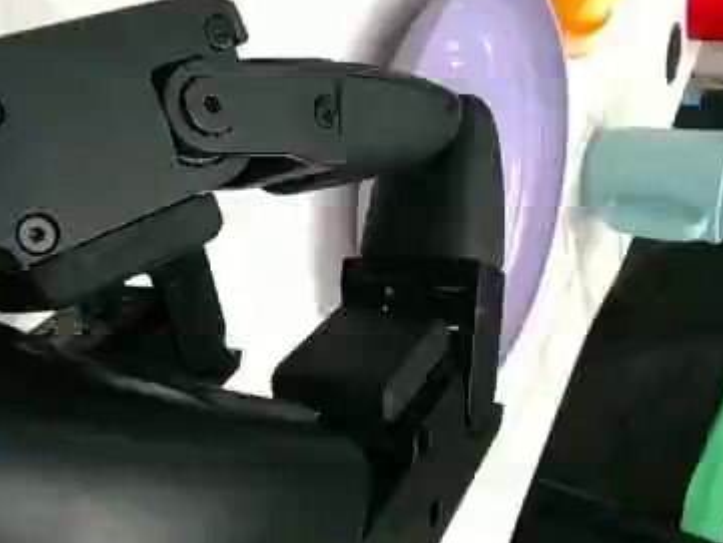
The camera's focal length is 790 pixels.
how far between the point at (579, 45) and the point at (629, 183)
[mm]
125mm

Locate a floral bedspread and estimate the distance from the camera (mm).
no floral bedspread visible

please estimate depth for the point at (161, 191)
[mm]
82mm

